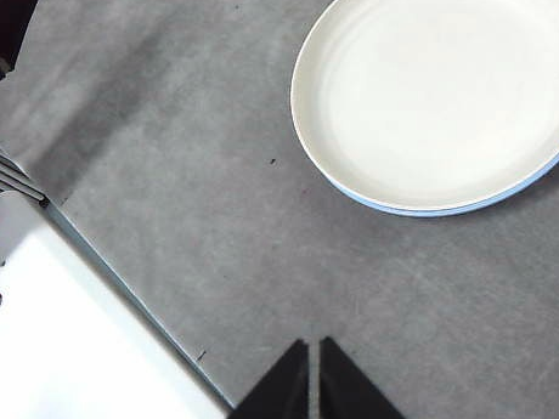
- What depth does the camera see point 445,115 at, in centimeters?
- Looking through the camera, point 445,115 is about 37.6 cm away.
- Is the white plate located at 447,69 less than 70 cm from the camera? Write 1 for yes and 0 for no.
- 1
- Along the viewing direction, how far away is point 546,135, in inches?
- The distance between the lens and point 546,135 is 13.2 in.
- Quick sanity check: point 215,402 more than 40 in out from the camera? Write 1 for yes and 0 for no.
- 0
